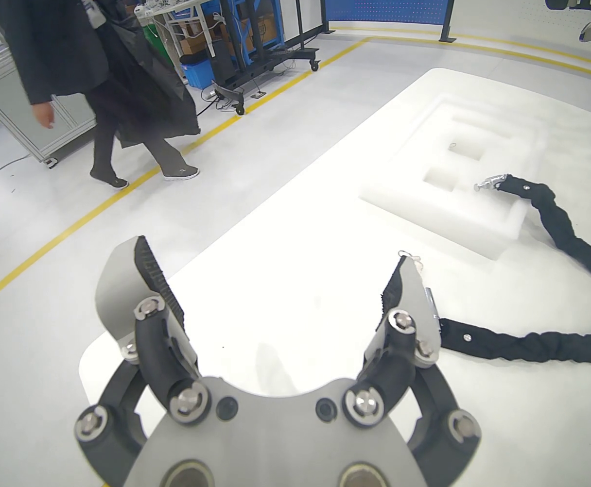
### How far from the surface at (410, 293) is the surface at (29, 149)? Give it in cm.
Straight line: 301.3 cm.

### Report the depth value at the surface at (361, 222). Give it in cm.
35.3 cm from the camera.

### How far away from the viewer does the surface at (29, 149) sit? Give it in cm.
Close to 172.9 cm.

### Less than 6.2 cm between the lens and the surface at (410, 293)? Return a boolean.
false

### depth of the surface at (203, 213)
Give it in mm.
Its depth is about 1279 mm.

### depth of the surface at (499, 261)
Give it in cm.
I'd estimate 30.1 cm.

